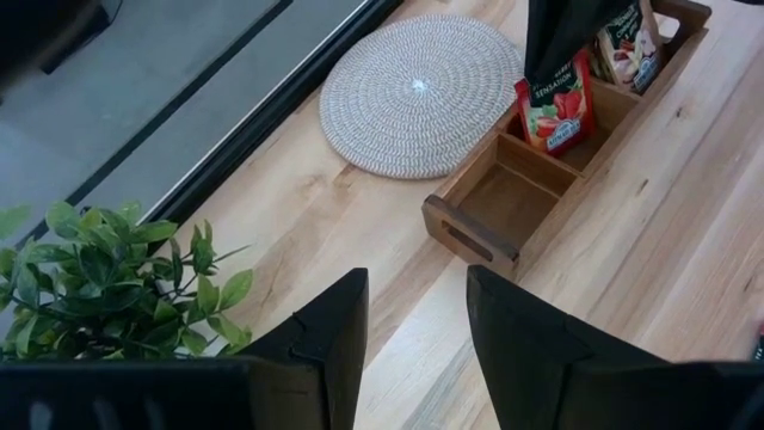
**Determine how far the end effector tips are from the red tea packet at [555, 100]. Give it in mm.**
about 230 millimetres

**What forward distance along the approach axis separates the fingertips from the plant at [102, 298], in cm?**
about 8.5 centimetres

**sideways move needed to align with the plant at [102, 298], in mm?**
165 millimetres left

